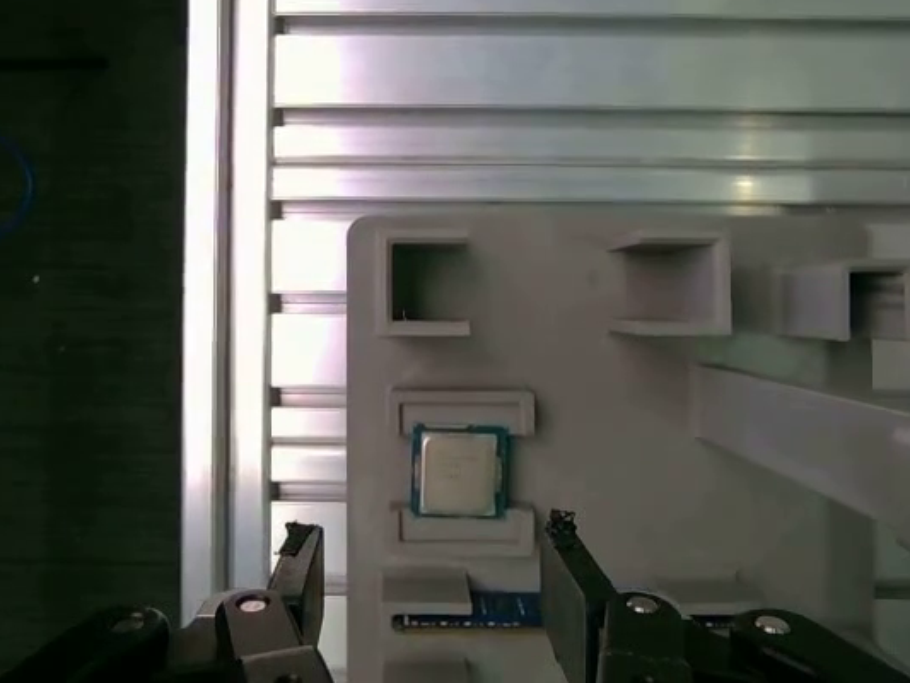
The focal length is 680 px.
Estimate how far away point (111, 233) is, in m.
1.146
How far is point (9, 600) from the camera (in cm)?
112.8
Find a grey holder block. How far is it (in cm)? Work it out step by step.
Position in the image: (676, 272)
Edges: (670, 231), (670, 335)
Apparent size = 335 - 231 = 104 px
Real size ~ 3.8 cm
Distance from the camera = focal length * real size / apparent size = 680 * 3.8 / 104 = 24.8 cm
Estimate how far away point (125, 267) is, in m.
1.145
